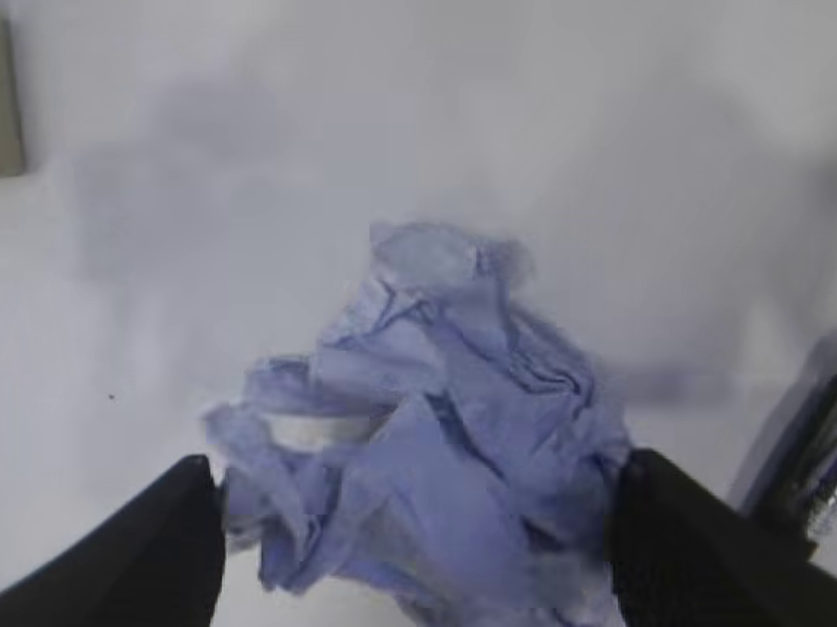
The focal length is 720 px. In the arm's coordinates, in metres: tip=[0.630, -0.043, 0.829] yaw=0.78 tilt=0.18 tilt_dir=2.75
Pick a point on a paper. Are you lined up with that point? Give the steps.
Paper: pixel (446, 440)
Spot straight below the gripper: (412, 474)
Offset right in the image ≈ 0.006 m
Offset up in the image ≈ 0.009 m
Image right, in the arm's axes = (cos(yaw), sin(yaw)) = (cos(0.78), sin(0.78)) = (0.711, 0.703)
Image up, in the arm's axes = (-sin(yaw), cos(yaw)) = (-0.703, 0.711)
Move = offset right × image right + offset up × image up = 0.006 × (0.711, 0.703) + 0.009 × (-0.703, 0.711) = (-0.002, 0.011) m
New position = tip + move = (0.630, -0.043) + (-0.002, 0.011) = (0.628, -0.032) m
Distance to move = √((-0.002)² + 0.011²) = 0.011 m
Lined up (within 0.02 m)? 0.011 < 0.02, so yes
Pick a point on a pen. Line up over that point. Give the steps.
Pen: pixel (826, 455)
Spot straight below the gripper: (412, 474)
Offset right in the image ≈ 0.080 m
Offset up in the image ≈ -0.006 m (as if seen from straight overhead; perspective puts the point's pixel above the landing spot)
Image right, in the arm's axes = (cos(yaw), sin(yaw)) = (cos(0.78), sin(0.78)) = (0.711, 0.703)
Image up, in the arm's axes = (-sin(yaw), cos(yaw)) = (-0.703, 0.711)
Move = offset right × image right + offset up × image up = 0.080 × (0.711, 0.703) + (-0.006) × (-0.703, 0.711) = (0.061, 0.052) m
New position = tip + move = (0.630, -0.043) + (0.061, 0.052) = (0.691, 0.009) m
Distance to move = √(0.061² + 0.052²) = 0.080 m
Lined up before moving (within 0.02 m)? 0.080 ≥ 0.02, so no
